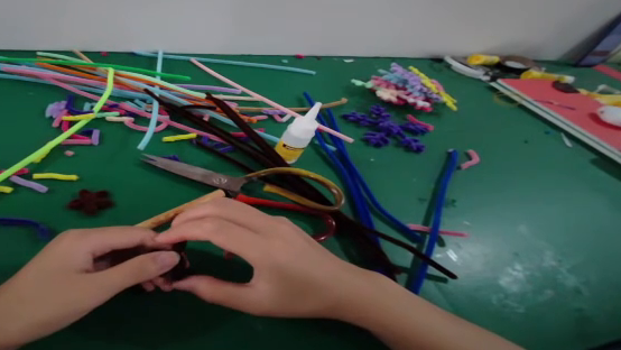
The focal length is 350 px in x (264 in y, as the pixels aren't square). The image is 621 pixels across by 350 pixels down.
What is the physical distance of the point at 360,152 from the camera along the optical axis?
0.452m

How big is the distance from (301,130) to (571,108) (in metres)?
0.583

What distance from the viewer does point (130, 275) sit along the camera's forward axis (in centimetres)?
18.9

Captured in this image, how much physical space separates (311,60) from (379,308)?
0.544m

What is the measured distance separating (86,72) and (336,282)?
0.418 meters

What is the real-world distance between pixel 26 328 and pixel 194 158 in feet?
0.748

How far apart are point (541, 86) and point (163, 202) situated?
764 millimetres

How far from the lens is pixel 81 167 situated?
11.36 inches

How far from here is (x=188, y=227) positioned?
0.197 meters

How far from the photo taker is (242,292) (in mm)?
211

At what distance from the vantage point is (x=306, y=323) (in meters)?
0.272

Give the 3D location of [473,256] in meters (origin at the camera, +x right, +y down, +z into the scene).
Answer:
(0.142, 0.099, 0.390)

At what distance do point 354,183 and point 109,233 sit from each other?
269mm

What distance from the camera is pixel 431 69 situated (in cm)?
74.7

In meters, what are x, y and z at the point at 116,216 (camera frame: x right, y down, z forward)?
(-0.162, 0.048, 0.267)

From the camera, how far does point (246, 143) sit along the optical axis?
1.263 ft

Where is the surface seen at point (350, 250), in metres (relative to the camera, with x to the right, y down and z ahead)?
(0.031, 0.088, 0.339)

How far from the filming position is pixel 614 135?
700 mm
